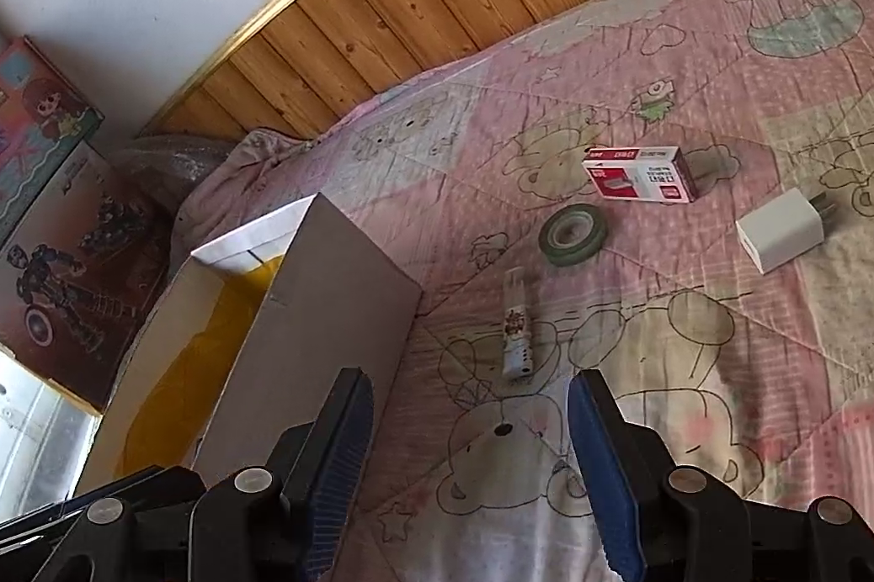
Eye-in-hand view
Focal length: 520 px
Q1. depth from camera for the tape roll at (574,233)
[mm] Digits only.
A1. 352

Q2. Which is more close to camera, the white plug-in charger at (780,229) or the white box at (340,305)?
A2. white plug-in charger

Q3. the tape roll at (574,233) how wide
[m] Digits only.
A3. 0.048

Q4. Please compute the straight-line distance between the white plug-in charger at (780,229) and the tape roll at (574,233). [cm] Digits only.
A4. 14.7

